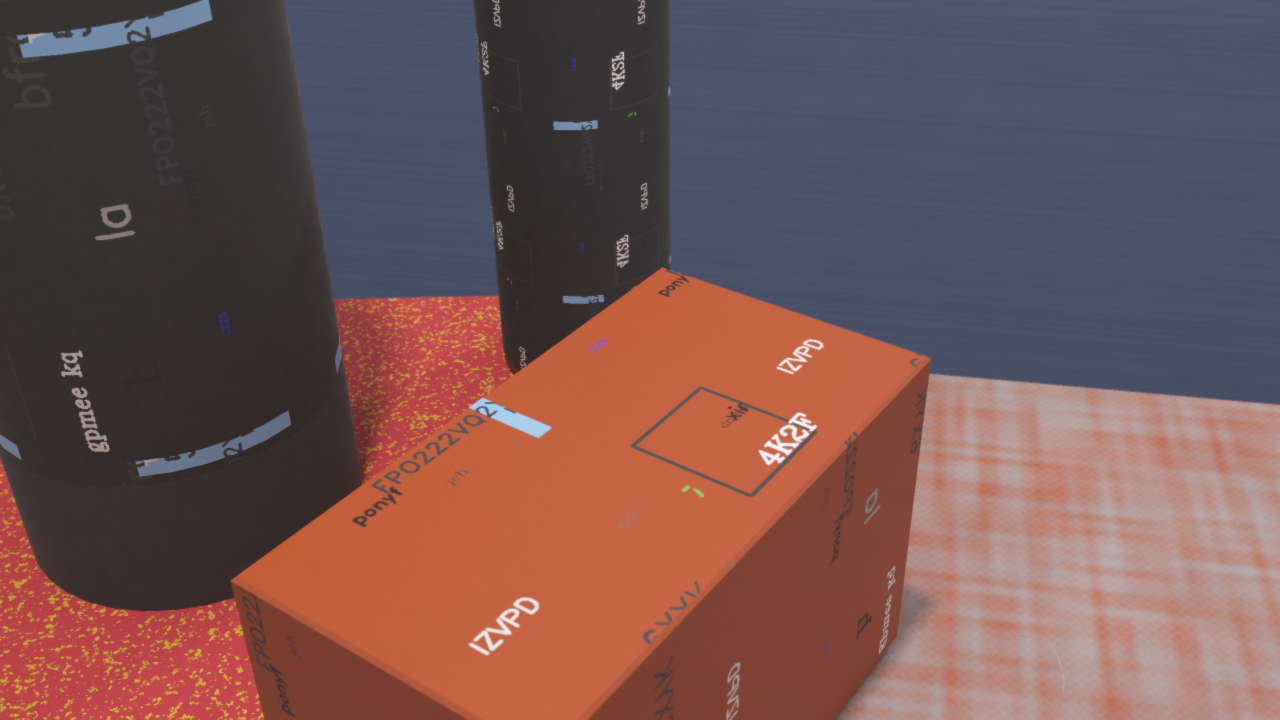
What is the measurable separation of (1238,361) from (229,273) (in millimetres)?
644

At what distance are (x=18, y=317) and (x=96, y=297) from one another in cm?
1.9

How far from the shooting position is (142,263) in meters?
0.289

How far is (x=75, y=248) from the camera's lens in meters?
0.283

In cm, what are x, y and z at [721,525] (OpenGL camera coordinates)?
(1.4, -2.9, -23.9)

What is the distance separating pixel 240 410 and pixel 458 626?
0.400ft

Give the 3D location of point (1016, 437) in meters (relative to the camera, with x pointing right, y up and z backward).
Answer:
(0.109, -0.022, -0.395)

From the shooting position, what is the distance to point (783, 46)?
0.726m

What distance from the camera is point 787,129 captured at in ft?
2.466

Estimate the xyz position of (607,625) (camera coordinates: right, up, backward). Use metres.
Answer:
(-0.005, -0.043, -0.219)

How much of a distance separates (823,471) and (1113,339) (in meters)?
0.585

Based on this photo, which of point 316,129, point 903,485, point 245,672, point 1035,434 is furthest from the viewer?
point 316,129

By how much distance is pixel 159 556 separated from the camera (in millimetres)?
330

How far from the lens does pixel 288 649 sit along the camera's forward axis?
230mm

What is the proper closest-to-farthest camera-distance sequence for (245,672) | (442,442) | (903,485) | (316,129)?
(442,442) → (903,485) → (245,672) → (316,129)

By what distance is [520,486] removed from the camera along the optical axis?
0.817 feet

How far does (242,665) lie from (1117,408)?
0.257 metres

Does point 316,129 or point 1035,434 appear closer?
point 1035,434

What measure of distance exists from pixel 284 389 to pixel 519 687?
142mm

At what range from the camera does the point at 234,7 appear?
0.280 meters

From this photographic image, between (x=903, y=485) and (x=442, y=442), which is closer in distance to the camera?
(x=442, y=442)

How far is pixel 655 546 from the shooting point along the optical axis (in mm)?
235
